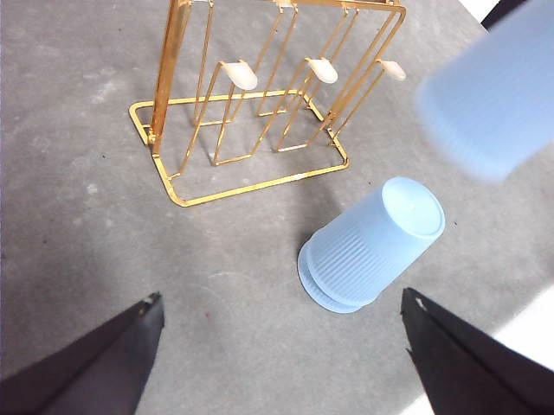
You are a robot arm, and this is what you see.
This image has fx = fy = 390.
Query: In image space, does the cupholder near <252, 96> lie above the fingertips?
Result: Yes.
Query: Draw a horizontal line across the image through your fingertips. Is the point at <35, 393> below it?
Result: Yes.
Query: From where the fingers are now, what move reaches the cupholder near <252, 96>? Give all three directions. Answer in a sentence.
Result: From the current fingertip position, the cupholder near <252, 96> is reached by moving 4.0 cm to the left, 3.0 cm up and 40.3 cm forward.
